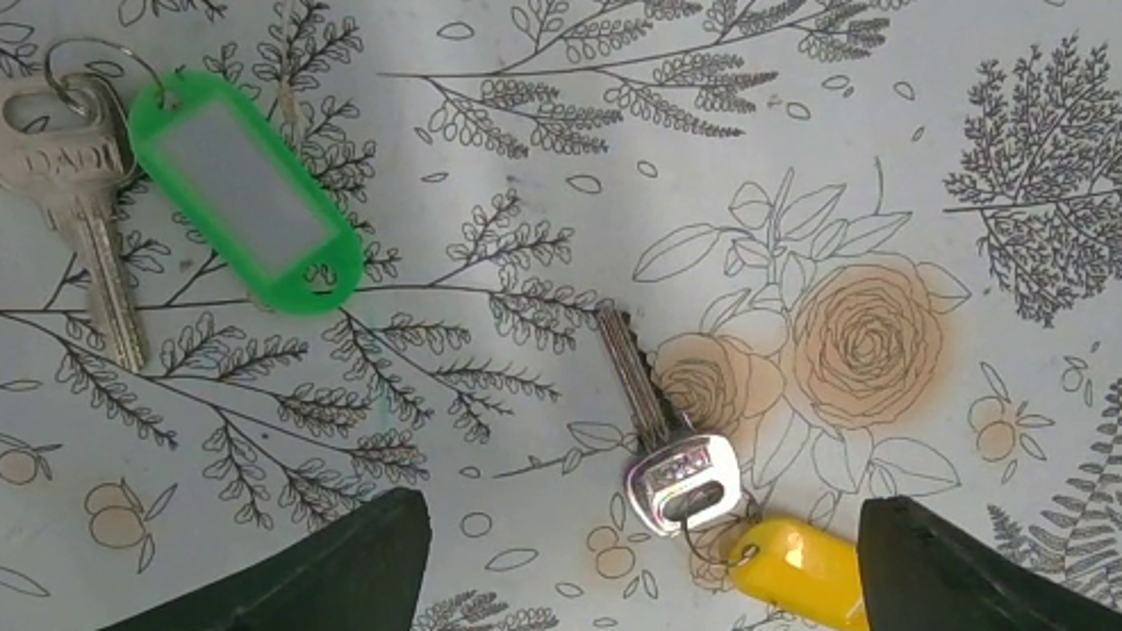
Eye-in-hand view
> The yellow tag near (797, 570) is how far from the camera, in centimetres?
Around 20.3 centimetres
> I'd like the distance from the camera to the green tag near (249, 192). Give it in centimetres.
Around 16.0 centimetres
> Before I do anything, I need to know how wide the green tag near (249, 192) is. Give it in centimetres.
Around 2.3 centimetres
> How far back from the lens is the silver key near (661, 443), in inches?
Around 7.6 inches
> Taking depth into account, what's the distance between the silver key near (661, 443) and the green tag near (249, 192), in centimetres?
Around 9.5 centimetres
